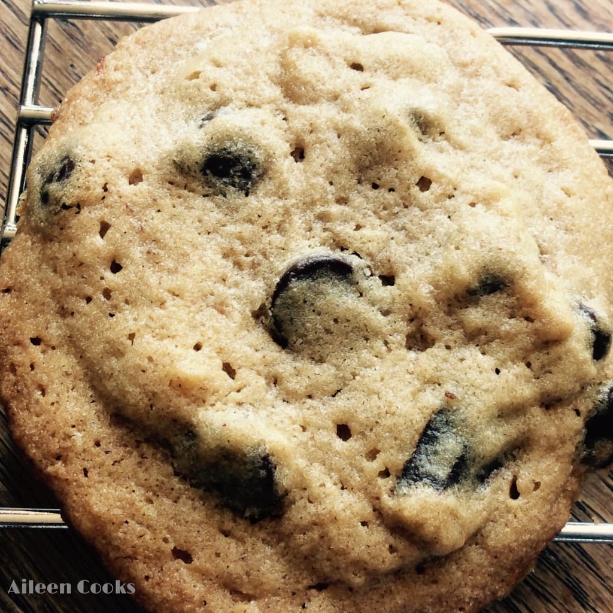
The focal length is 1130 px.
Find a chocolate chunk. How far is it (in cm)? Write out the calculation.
Position in the image: (229, 476)
Edges: (165, 441), (282, 504)
Apparent size = √((282 − 165)² + (504 − 441)²) = 133 px
Physical size ≈ 1.6 cm
Distance from the camera = focal length × physical size ÷ apparent size = 1130 × 1.6 ÷ 133 = 13.6 cm
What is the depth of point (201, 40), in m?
0.15
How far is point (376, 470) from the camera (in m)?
0.14
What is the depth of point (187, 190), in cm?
14.3
